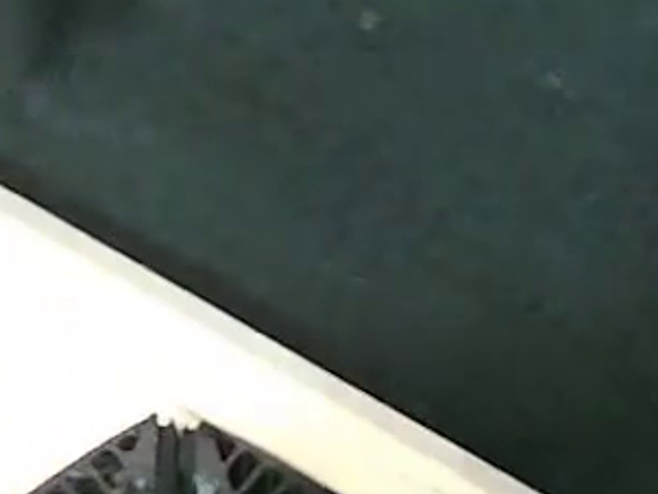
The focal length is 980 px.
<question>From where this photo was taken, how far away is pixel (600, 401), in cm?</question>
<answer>12.0 centimeters</answer>
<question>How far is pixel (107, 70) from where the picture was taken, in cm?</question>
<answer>10.9 centimeters</answer>
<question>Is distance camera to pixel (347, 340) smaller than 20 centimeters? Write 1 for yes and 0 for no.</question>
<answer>1</answer>
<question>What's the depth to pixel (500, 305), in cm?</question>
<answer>11.7 centimeters</answer>
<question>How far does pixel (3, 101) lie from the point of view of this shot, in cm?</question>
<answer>10.9 centimeters</answer>
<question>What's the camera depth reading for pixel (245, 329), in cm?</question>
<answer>11.6 centimeters</answer>
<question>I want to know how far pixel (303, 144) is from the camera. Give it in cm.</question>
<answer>11.2 centimeters</answer>
